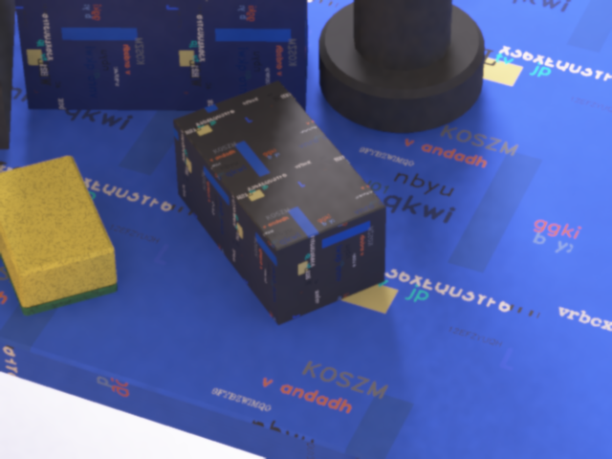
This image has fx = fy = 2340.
the depth at the box at [280, 202]? In m, please. Just the number.
1.29
Is the sponge at [53, 237] less than 3 meters out from the lens?
Yes
Compute the depth of the spot at pixel [467, 52] in camera coordinates. In m, please. Just the number.
1.42
Estimate depth: the spot at pixel [459, 58]. In m, please. Just the number.
1.42
From the camera's viewpoint, is the spot at pixel [40, 456] closer in than the spot at pixel [83, 233]?
No
Is the gap between the camera and the spot at pixel [91, 95] smaller than 0.82 meters?
No
What's the 3D distance the sponge at [53, 237] to the box at [280, 202]? In m, please. Just the number.
0.13
